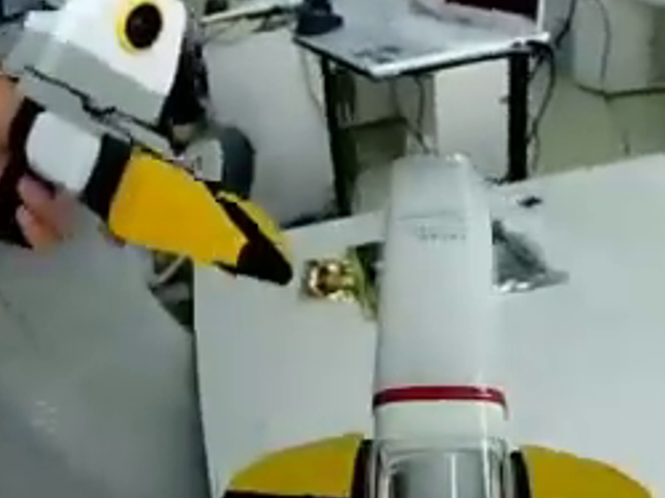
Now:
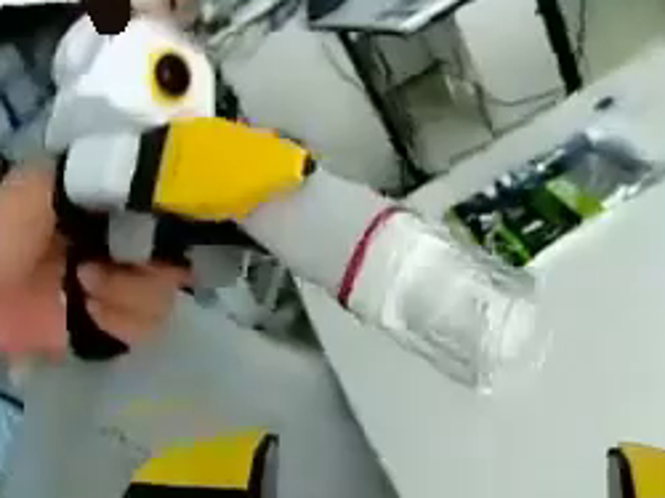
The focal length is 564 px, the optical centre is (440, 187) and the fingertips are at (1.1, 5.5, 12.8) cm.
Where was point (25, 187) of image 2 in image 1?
out of view
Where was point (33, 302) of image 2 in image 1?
out of view
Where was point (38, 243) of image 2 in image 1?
out of view
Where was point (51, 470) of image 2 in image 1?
out of view
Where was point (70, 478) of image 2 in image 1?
out of view
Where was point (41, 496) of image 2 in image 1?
out of view
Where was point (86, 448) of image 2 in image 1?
out of view
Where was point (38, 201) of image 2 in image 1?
[2, 111]
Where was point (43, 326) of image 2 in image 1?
out of view
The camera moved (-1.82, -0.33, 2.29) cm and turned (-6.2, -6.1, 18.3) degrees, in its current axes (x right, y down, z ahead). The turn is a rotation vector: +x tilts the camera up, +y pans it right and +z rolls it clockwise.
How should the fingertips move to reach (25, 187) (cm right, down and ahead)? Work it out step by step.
Same point in image 1: out of view, so can't triangulate
Depth by eye ~ 19.0 cm
Right of the camera ~ -17.5 cm
Down from the camera ~ 0.0 cm
Offset = (right, down, depth) - fingertips = (-17.5, 0.0, 19.0) - (1.1, 5.5, 12.8) = (-18.6, -5.5, 6.2) cm
Between the fingers? no
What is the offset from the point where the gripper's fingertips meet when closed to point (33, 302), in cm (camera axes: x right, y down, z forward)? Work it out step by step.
Same point in image 1: out of view, so can't triangulate
Depth by eye ~ 20.3 cm
Right of the camera ~ -18.5 cm
Down from the camera ~ 5.2 cm
Offset = (right, down, depth) - fingertips = (-18.5, 5.2, 20.3) - (1.1, 5.5, 12.8) = (-19.6, -0.3, 7.5) cm
Between the fingers? no
